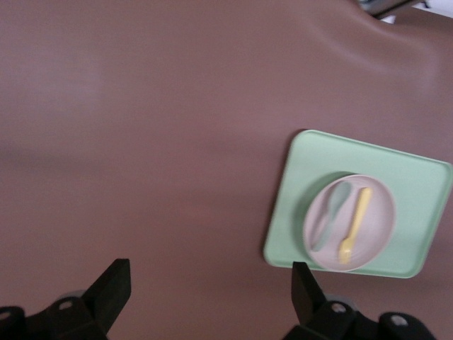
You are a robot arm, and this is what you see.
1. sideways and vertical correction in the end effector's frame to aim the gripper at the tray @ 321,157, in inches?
7.2 in to the right, 2.4 in up.
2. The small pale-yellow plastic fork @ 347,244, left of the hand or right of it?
Right.
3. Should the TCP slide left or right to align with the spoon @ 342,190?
Right.
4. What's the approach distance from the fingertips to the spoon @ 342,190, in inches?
14.0 in.
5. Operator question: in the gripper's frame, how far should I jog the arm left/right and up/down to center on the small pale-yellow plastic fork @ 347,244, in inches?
9.5 in to the right, 4.3 in down.
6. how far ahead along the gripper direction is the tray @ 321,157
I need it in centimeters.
35.2 cm.
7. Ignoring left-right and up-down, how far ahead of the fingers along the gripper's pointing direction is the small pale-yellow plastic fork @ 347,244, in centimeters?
36.3 cm.
